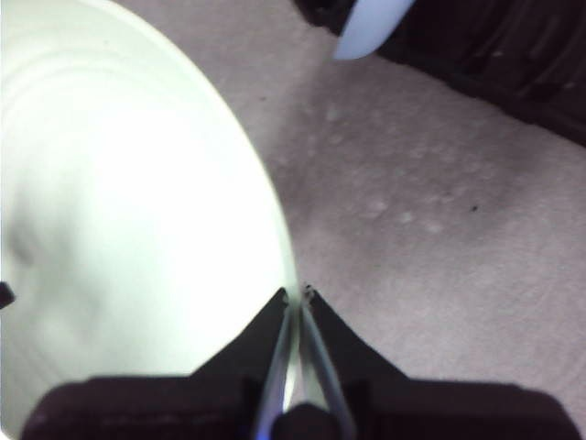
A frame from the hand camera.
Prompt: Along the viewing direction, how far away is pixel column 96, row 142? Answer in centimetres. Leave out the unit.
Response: 15.2

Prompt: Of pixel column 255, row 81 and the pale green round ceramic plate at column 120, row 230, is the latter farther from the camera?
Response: No.

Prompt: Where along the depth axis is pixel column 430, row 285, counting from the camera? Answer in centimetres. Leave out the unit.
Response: 35.5

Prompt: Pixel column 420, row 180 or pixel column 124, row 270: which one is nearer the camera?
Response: pixel column 124, row 270

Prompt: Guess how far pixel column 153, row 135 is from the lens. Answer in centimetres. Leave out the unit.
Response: 14.3

